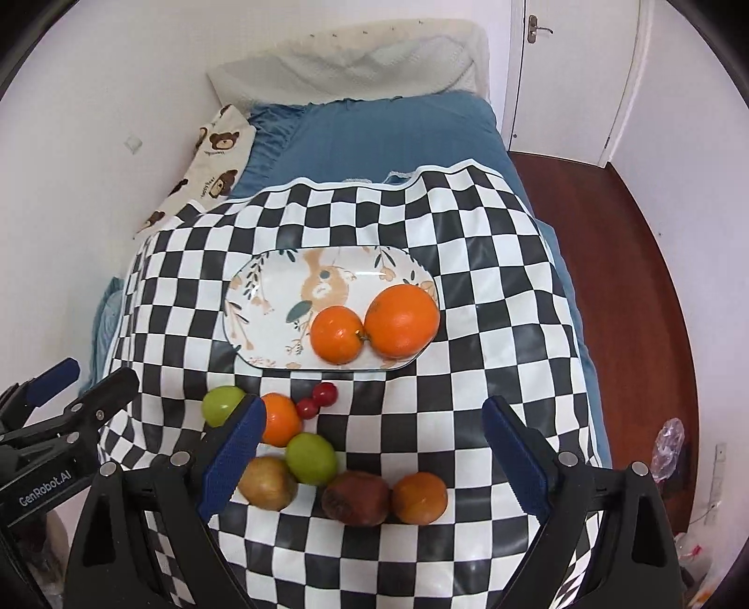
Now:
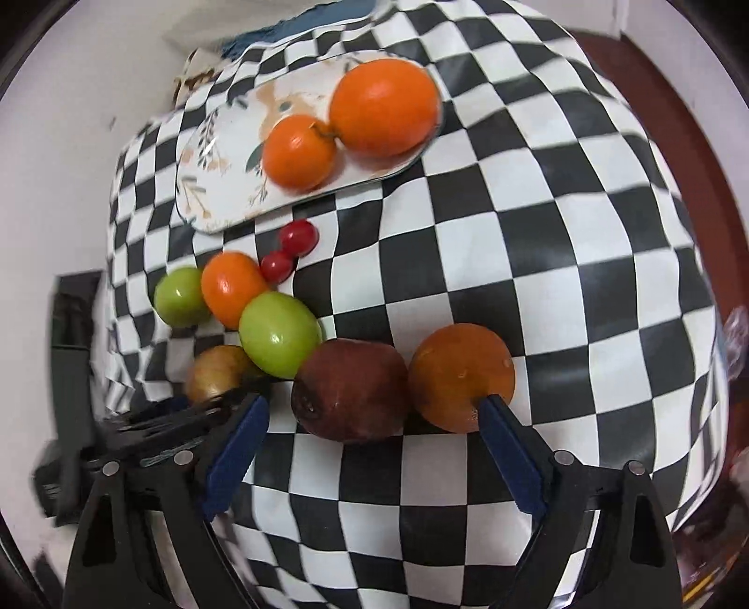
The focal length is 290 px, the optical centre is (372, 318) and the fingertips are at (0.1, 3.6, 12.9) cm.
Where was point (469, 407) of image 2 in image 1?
[424, 512]
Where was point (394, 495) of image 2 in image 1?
[375, 555]
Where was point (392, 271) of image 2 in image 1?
[387, 435]
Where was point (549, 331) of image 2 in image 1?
[470, 478]
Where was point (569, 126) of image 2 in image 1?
[514, 354]
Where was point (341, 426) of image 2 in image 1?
[357, 515]
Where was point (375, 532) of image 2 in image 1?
[360, 577]
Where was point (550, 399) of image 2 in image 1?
[466, 511]
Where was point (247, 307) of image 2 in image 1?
[292, 439]
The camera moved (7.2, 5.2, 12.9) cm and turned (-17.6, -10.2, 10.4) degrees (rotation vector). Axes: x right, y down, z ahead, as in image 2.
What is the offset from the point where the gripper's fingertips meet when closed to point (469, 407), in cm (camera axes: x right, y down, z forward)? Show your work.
Match in image 1: (424, 512)
Lens distortion: too large to triangulate
Depth: about 12.1 cm
Right of the camera: about 4.4 cm
Down from the camera: about 4.0 cm
From the fingertips = (right, down, depth) - fingertips = (4.4, 4.0, 12.1) - (0.1, 3.6, 12.9) = (4.3, 0.4, -0.8) cm
Between the fingers? maybe
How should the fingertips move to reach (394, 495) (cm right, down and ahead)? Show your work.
Match in image 1: (375, 555)
Lens distortion: too large to triangulate
Depth: about 15.2 cm
Right of the camera: about 1.3 cm
Down from the camera: about 10.7 cm
From the fingertips = (right, down, depth) - fingertips = (1.3, 10.7, 15.2) - (0.1, 3.6, 12.9) = (1.2, 7.1, 2.3) cm
Between the fingers? no
